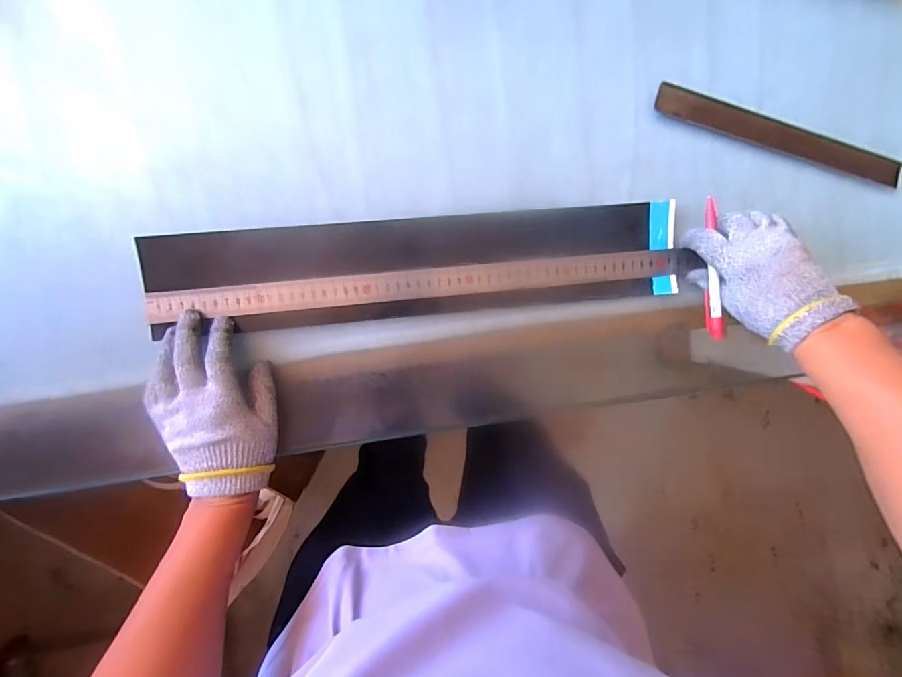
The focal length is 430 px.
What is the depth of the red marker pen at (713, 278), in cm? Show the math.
Opposite edges: (710, 196), (715, 339)
True size across the view ≈ 13.9 cm
Size in pixels = √((715 − 710)² + (339 − 196)²) = 143 px
Depth = focal length × true size ÷ size in pixels = 430 × 13.9 ÷ 143 = 41.8 cm
